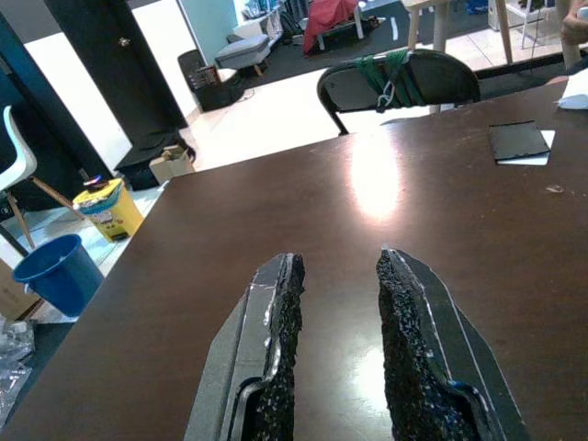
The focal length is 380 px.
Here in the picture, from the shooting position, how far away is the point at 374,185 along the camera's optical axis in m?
0.484

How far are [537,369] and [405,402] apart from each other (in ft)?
0.759

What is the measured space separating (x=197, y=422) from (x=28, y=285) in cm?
149.4

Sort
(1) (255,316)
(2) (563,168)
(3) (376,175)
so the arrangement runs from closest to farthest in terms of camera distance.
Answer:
(1) (255,316)
(2) (563,168)
(3) (376,175)

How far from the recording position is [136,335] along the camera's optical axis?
1.289ft

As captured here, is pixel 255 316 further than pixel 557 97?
No

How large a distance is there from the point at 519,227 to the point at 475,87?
57.3 centimetres

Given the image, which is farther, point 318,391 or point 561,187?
point 561,187

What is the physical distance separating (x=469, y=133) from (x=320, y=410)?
0.415 m

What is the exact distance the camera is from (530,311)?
285mm

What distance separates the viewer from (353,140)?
0.599m

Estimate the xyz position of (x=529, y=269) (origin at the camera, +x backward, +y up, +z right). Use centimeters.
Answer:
(-31.5, -4.3, 19.7)

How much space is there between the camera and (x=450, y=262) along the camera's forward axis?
1.139ft

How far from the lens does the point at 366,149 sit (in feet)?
1.849

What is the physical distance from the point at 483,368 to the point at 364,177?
1.471 ft

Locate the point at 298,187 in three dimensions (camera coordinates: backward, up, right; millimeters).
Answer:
(-534, 44, 2)

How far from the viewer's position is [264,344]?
0.073 m

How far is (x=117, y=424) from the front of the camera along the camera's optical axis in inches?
12.34

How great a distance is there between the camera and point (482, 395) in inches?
2.47

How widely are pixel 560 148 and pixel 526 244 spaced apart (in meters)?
0.171

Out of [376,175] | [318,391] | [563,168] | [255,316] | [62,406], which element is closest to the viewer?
[255,316]

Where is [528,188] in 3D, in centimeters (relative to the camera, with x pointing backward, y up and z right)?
(-39.4, 3.2, 24.5)

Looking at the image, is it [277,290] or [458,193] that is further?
[458,193]
